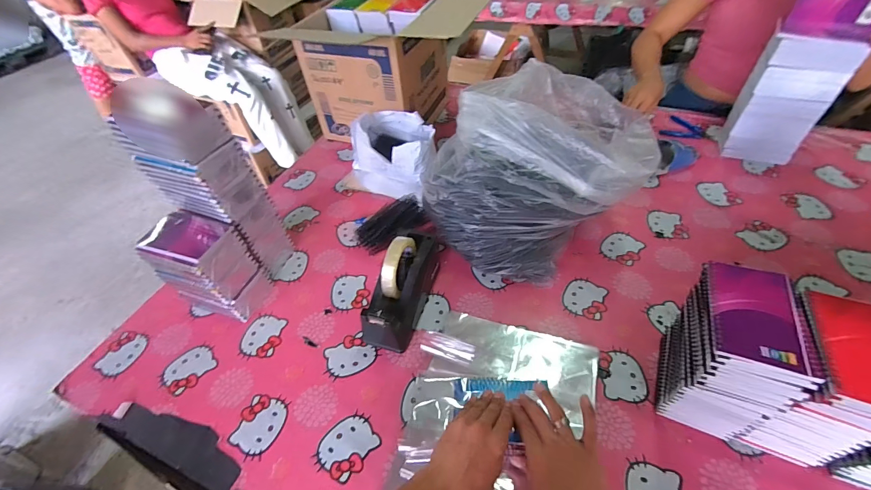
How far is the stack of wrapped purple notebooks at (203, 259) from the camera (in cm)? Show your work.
Edges: (157, 222), (260, 304)
Actual size ≈ 23.9 cm
Size in pixels = √((260 - 157)² + (304 - 222)²) = 132 px
Focal length ≈ 370 px
Distance = focal length × actual size / size in pixels = 370 × 23.9 / 132 = 67.0 cm
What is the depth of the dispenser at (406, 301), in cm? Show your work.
Edges: (423, 234), (378, 347)
Actual size ≈ 21.1 cm
Size in pixels = √((423 - 378)² + (347 - 234)²) = 122 px
Distance = focal length × actual size / size in pixels = 370 × 21.1 / 122 = 64.0 cm
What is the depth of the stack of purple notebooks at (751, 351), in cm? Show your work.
Edges: (731, 264), (731, 439)
Actual size ≈ 22.7 cm
Size in pixels = 439 - 264 = 175 px
Distance = focal length × actual size / size in pixels = 370 × 22.7 / 175 = 48.0 cm
